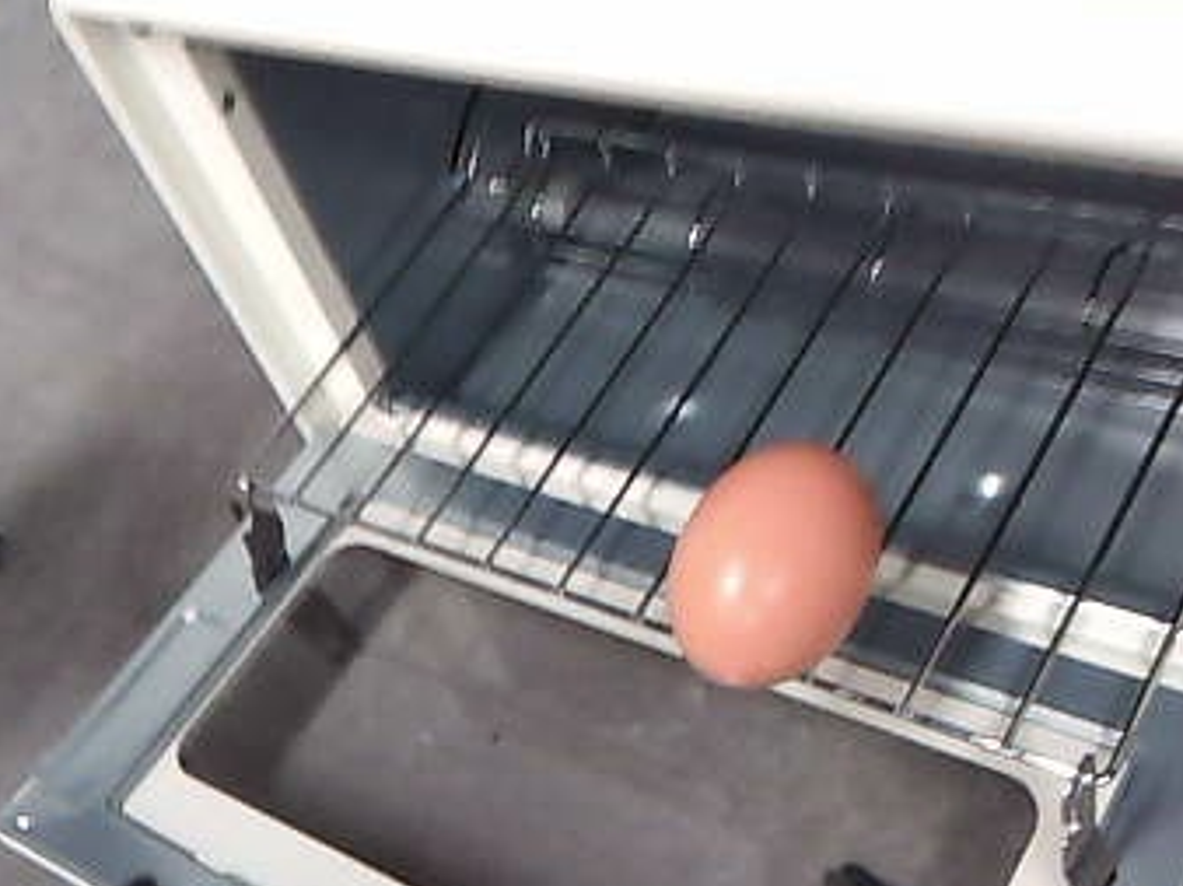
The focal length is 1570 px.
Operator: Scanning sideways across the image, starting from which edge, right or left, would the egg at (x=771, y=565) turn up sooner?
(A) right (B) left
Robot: A
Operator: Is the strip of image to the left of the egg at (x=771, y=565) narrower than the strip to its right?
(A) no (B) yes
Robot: A
